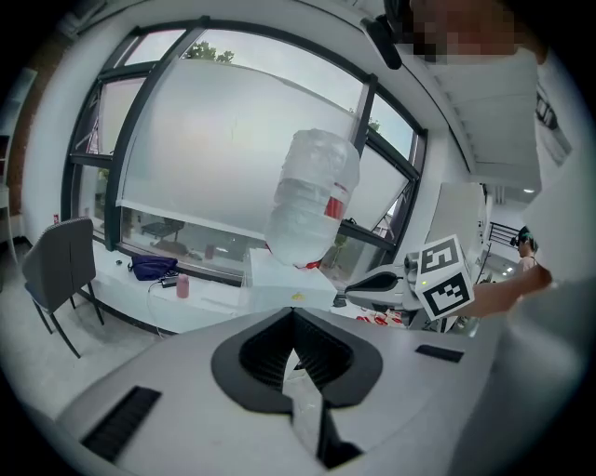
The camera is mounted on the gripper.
- Has the spot at (276, 262) got more than 0.29 metres of space between it and the camera? Return JSON.
- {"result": true}
- Give me the range from the camera to the spot at (210, 179). (Unit: metres) Return JSON.
- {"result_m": 0.818}
- What depth does the camera see the white ledge at (219, 303) at? (Unit: metres) Return JSON.
- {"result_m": 0.763}
